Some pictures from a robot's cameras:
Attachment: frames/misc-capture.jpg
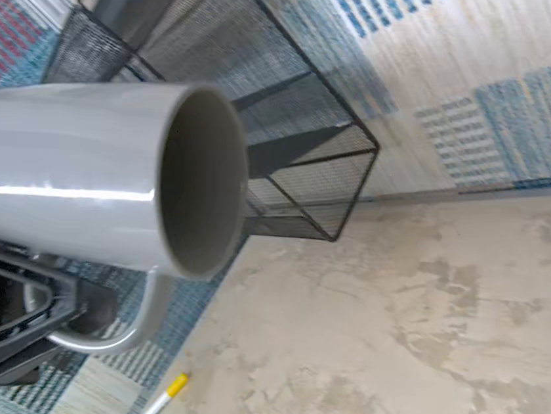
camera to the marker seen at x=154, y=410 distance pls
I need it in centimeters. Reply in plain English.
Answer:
64.1 cm or so.
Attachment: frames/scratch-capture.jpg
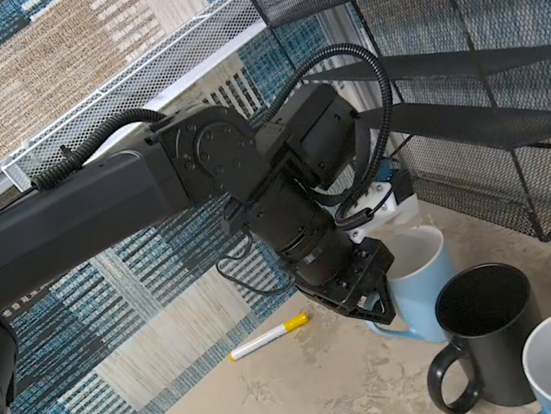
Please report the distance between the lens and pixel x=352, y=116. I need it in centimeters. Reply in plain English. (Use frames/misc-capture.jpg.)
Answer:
It's 48.2 cm away.
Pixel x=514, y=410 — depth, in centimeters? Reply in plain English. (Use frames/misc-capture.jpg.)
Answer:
Close to 30.6 cm.
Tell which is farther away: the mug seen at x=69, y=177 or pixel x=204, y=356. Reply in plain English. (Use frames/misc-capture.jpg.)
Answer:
It's pixel x=204, y=356.
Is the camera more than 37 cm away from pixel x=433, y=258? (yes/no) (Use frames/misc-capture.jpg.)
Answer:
Yes.
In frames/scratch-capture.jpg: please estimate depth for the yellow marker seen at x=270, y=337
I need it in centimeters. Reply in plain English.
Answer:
Roughly 65.5 cm from the viewpoint.
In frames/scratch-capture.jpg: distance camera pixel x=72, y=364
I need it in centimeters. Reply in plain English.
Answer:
Pixel x=72, y=364 sits about 67.6 cm away.
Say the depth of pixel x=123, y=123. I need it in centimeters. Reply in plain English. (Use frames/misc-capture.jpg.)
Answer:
It's 17.4 cm away.
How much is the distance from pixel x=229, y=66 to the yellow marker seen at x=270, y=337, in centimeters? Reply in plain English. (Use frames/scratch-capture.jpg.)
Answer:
That's roughly 38.6 cm.
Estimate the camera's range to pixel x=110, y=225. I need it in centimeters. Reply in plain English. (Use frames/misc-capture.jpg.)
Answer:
The camera is 17.5 cm from pixel x=110, y=225.
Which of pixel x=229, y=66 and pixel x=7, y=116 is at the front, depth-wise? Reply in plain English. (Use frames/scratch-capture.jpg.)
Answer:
Pixel x=7, y=116 is nearer the lens.
